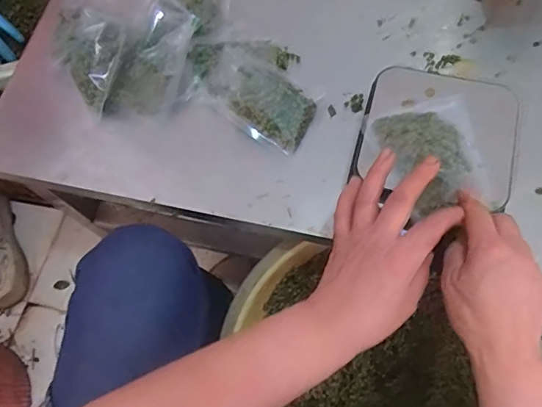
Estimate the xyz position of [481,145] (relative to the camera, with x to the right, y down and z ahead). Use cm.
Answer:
(20.6, -5.7, 47.0)

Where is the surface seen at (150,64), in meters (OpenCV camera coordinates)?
(-0.139, -0.160, 0.552)

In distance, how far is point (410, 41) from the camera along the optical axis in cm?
60.0

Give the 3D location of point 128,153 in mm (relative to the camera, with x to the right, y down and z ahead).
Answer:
(-168, -59, 564)

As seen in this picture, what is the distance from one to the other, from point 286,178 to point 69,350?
275 mm

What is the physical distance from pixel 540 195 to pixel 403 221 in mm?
217

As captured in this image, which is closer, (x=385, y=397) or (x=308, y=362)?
(x=308, y=362)

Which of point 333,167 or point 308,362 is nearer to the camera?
point 308,362

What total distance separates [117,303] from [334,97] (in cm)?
33.6

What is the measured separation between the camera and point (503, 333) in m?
0.351

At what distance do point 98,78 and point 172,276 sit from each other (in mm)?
258

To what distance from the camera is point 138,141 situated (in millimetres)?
568

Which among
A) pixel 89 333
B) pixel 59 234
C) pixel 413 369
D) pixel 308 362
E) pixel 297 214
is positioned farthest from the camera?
pixel 59 234

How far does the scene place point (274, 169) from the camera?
0.534m

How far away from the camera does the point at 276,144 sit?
0.542 metres

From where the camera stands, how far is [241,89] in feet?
1.841

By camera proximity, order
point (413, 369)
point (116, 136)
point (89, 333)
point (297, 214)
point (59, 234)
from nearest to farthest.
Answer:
1. point (89, 333)
2. point (297, 214)
3. point (116, 136)
4. point (413, 369)
5. point (59, 234)

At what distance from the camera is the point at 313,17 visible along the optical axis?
62.9 cm

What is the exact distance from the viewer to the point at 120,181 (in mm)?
550

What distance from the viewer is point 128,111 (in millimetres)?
580

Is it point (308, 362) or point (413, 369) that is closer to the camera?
point (308, 362)

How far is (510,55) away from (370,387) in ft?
1.505

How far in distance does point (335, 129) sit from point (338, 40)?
13.2 cm
